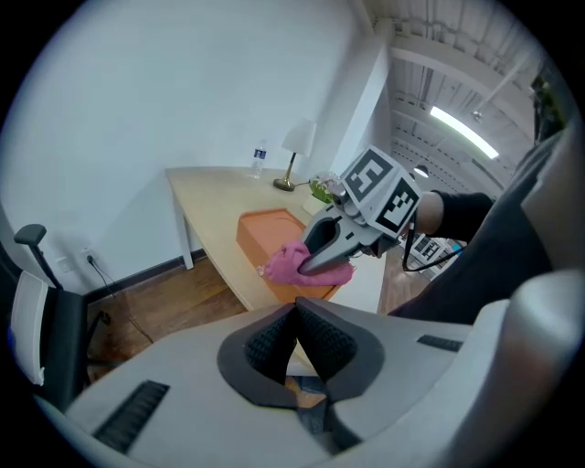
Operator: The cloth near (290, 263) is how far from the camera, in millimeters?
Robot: It's roughly 196 mm from the lens.
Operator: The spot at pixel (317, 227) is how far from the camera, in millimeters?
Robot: It's roughly 222 mm from the lens.
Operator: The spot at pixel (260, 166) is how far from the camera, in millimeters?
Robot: It's roughly 731 mm from the lens.
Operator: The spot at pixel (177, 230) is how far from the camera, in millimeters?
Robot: It's roughly 705 mm from the lens.
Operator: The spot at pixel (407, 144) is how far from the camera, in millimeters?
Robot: It's roughly 3536 mm from the lens.
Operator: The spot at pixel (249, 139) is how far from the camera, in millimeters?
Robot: It's roughly 780 mm from the lens.
